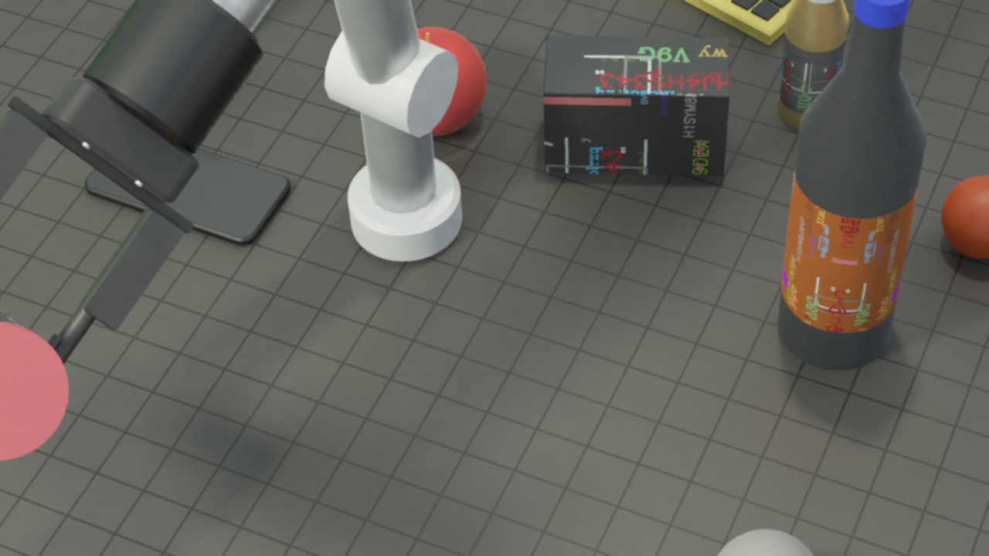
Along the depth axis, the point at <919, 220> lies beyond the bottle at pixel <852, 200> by 0.21m.
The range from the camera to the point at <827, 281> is 1.25m.
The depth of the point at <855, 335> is 1.28m.
